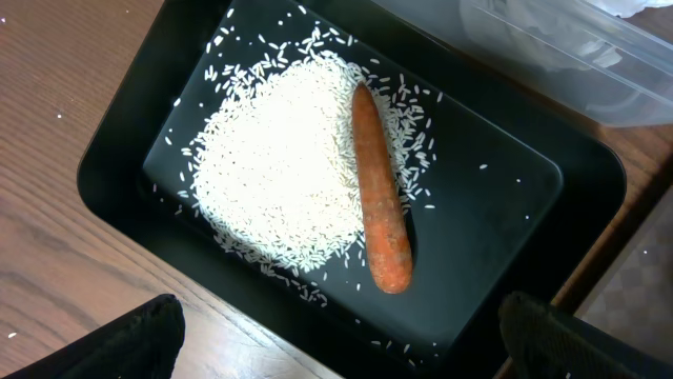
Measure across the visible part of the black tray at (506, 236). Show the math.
True size ~ 26.9 cm
Edges: (138, 56), (527, 292)
Apparent size = sqrt((527 - 138)**2 + (292 - 56)**2) = 455 px
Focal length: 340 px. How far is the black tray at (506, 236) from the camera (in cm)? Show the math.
Distance from the camera = focal length * true size / apparent size = 340 * 26.9 / 455 = 20.1 cm
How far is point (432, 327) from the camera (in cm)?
23.0
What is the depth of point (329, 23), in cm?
22.0
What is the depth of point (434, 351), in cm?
23.1
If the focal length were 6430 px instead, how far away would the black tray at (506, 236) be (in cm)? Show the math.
Distance from the camera = focal length * true size / apparent size = 6430 * 26.9 / 455 = 380.1 cm
